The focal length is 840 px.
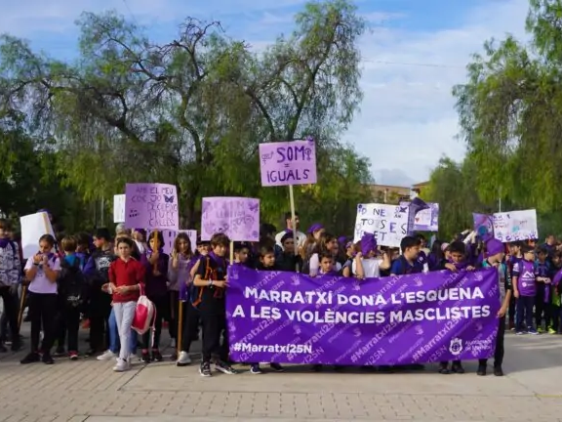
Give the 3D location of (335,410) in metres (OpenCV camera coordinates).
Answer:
(0.53, 1.96, 8.19)

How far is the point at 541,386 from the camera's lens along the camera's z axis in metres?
9.71

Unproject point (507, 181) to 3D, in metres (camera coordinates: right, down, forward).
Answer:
(8.28, -1.09, 30.25)

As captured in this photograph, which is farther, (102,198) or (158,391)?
(102,198)

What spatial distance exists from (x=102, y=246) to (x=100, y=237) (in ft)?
0.43

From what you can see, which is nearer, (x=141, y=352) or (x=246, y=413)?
(x=246, y=413)

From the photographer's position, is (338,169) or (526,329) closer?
(526,329)

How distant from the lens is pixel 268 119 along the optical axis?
91.0 ft

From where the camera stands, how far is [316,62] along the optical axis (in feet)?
90.0

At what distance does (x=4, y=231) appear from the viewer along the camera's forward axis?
11.9 m

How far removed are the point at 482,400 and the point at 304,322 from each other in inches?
98.8

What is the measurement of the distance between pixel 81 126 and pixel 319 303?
19279 mm

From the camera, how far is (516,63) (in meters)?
29.4

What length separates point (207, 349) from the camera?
399 inches

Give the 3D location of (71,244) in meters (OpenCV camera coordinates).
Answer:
(-2.95, 0.47, 11.94)

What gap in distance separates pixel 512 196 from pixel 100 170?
15.0m

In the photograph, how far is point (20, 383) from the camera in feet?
31.7

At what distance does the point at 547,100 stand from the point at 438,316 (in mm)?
19265

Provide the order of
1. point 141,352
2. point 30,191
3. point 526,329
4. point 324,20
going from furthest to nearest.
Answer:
point 30,191 → point 324,20 → point 526,329 → point 141,352

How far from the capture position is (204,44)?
28.7m

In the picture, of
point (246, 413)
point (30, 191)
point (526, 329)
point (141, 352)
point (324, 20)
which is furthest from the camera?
point (30, 191)

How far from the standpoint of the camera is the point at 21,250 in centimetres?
1277

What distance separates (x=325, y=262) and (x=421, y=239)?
1564mm
